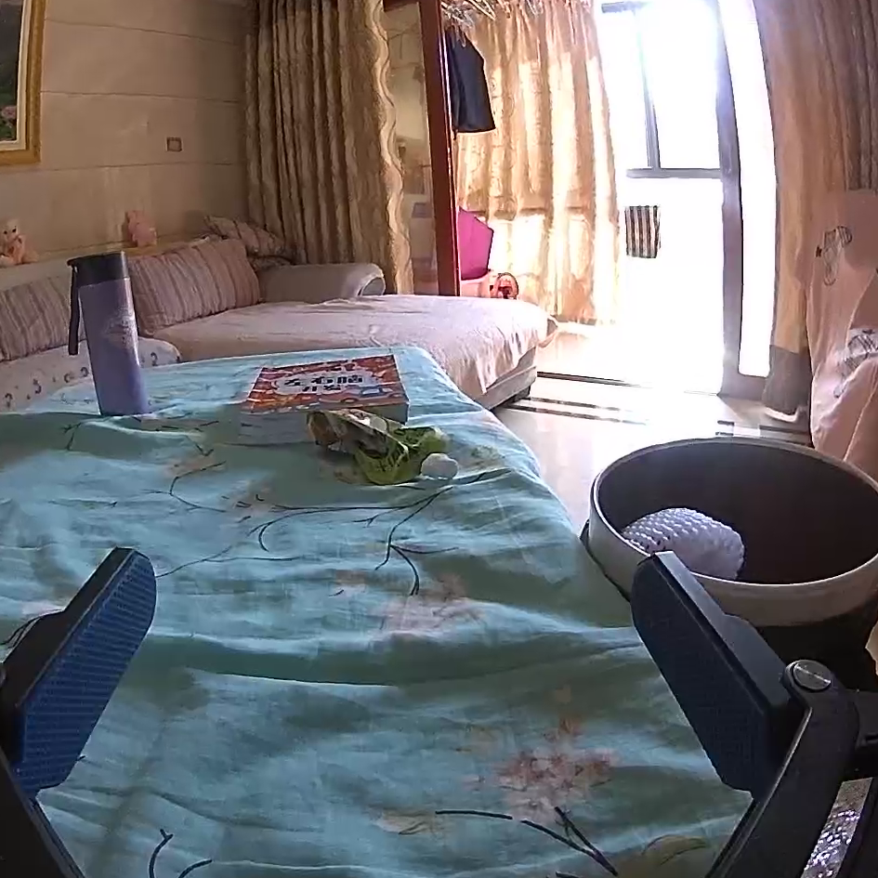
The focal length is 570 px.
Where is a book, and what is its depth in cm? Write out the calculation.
Position in the image: (276, 410)
Endpoints: (239, 409), (404, 390)
Size in pixels = √((404 - 239)² + (409 - 390)²) = 166 px
Actual size ≈ 16.3 cm
Depth = focal length · actual size / size in pixels = 570 · 16.3 / 166 = 56.0 cm
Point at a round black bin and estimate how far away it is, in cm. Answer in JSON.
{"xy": [819, 528], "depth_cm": 31.4}
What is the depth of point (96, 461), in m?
0.503
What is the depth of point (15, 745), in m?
0.054
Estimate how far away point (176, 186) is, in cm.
278.8
